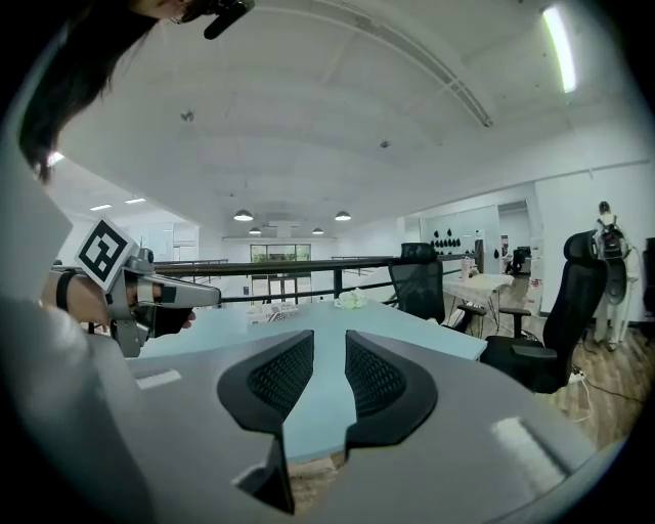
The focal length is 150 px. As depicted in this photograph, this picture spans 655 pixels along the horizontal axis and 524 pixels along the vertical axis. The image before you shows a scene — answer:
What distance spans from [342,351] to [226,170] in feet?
16.262

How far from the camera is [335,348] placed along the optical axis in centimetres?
44.8

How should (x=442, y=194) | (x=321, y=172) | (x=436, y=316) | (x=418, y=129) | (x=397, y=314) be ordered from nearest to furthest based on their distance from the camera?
(x=397, y=314) → (x=436, y=316) → (x=418, y=129) → (x=442, y=194) → (x=321, y=172)

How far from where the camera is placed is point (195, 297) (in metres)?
0.159

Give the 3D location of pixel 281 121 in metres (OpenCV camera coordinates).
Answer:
(-0.893, -2.638, 2.410)

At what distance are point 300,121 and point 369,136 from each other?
154.1 centimetres

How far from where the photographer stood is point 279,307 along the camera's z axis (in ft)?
2.490

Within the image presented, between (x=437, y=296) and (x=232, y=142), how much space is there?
4477 mm

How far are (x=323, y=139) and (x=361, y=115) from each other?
1018mm

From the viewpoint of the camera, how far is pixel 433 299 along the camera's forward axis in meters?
1.111

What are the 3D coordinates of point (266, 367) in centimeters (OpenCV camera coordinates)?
(-3.0, 5.6, 6.3)

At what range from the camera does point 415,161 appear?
3.499m

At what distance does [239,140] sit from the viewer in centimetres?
269.6

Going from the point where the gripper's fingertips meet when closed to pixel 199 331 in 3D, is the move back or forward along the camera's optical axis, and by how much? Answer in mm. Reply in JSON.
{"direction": "forward", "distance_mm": 382}

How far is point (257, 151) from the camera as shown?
315.7 cm

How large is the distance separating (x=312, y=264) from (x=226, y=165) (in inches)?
165.37

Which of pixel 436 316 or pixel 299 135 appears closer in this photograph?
pixel 436 316

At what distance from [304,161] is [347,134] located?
4.485 ft

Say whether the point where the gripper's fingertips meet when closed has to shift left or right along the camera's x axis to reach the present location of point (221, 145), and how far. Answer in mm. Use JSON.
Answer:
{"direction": "left", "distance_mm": 2405}

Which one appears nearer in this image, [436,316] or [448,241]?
[436,316]

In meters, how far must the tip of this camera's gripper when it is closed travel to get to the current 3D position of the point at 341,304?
0.770

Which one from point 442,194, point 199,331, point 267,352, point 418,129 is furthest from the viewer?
point 442,194

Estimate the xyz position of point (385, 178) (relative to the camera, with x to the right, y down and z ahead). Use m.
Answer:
(1.869, -2.459, 4.497)

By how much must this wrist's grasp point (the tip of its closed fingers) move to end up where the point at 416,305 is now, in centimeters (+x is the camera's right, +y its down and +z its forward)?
(72.5, 35.7, 100.7)

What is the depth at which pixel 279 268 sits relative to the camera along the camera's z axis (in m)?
0.982

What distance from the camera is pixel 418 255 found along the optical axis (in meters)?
1.201
